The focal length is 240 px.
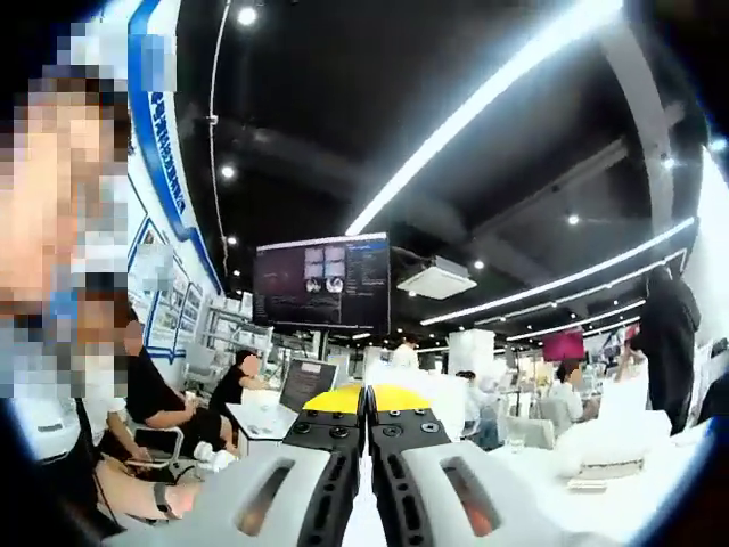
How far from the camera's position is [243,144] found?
2057 millimetres

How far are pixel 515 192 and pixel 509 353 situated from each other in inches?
90.73

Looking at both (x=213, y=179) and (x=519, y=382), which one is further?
(x=519, y=382)

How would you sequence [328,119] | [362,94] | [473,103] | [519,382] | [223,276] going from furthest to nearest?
[223,276], [519,382], [328,119], [362,94], [473,103]

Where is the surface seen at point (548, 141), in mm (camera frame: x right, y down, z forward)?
(1718, -1268, 1480)

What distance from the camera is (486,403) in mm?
2638

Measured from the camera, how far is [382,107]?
168.2 cm

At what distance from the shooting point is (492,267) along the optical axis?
352.7cm

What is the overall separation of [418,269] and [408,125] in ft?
6.720

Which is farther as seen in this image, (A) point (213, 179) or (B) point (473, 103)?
(A) point (213, 179)

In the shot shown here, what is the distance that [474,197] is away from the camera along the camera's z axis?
239.7cm

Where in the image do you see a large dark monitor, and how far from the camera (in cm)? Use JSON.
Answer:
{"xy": [322, 285], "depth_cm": 88.3}

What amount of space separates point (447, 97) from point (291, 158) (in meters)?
1.679

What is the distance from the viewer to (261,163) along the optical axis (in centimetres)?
231.8

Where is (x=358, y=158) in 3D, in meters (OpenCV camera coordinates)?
(-0.071, -1.195, 2.223)

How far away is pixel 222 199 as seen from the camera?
2.846 meters

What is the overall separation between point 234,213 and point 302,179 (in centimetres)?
139.1

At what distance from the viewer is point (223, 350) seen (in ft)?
14.353
